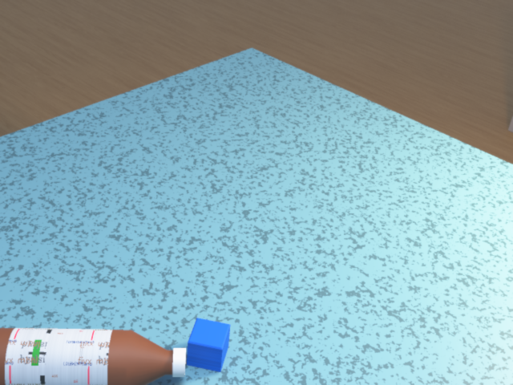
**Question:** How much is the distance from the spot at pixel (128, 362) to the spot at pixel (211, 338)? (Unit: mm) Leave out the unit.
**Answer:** 102

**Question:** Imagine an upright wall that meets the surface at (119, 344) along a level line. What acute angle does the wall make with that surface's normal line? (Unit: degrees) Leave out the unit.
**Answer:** 10

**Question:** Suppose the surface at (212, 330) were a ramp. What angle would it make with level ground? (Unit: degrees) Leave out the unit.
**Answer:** 0

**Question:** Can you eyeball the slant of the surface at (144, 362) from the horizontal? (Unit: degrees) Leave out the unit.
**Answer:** 48

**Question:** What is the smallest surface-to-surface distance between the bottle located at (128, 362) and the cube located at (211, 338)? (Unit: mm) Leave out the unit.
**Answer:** 9

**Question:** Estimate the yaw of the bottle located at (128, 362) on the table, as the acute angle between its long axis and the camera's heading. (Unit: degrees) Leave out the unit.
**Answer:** 84

